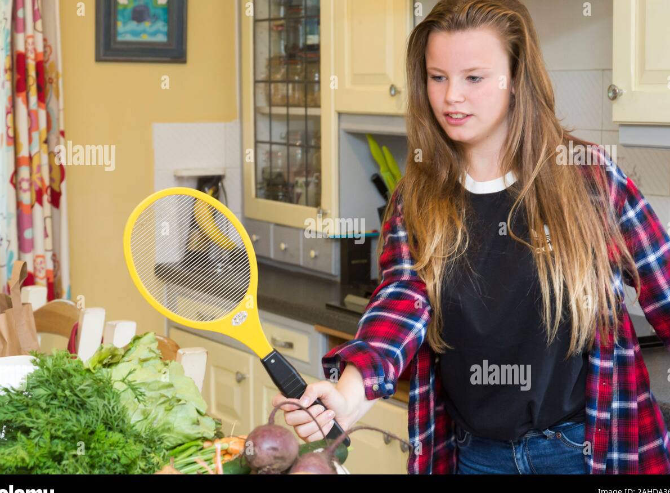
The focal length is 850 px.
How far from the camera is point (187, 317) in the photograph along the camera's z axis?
3.52 ft

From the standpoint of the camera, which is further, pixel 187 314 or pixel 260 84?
pixel 260 84

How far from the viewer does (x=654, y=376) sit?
181cm

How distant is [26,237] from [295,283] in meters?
0.91

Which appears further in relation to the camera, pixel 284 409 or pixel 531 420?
pixel 531 420

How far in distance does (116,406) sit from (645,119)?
1.23 m

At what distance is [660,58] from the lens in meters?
1.65

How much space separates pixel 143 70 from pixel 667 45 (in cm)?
208

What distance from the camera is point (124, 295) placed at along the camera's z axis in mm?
3217

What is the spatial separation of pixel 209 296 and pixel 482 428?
44 cm

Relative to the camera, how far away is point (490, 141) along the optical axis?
130cm

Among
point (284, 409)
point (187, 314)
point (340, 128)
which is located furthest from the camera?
point (340, 128)

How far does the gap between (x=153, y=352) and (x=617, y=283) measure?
0.67m

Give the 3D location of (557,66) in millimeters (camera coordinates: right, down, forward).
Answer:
(600, -485, 2295)

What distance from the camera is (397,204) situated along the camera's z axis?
53.9 inches

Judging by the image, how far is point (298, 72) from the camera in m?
2.97

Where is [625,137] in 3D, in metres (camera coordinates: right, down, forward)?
(0.60, -0.23, 1.77)

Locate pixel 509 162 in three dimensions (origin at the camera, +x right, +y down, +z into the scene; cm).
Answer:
(26, -13, 129)

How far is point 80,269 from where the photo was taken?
3.14m

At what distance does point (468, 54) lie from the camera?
1.21 m

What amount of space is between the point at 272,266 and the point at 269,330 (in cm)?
51

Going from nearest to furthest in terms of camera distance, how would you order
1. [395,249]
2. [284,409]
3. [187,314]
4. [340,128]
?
[284,409] < [187,314] < [395,249] < [340,128]

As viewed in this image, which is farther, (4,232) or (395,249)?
(4,232)
